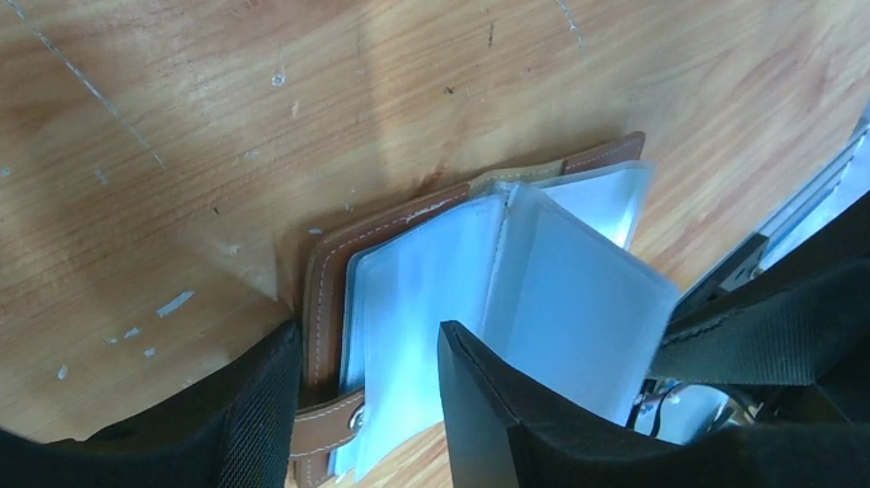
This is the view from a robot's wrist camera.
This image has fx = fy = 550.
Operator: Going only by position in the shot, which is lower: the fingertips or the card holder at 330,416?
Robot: The card holder at 330,416.
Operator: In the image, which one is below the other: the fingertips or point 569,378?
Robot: Point 569,378.
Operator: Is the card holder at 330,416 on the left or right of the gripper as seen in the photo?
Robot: Left.
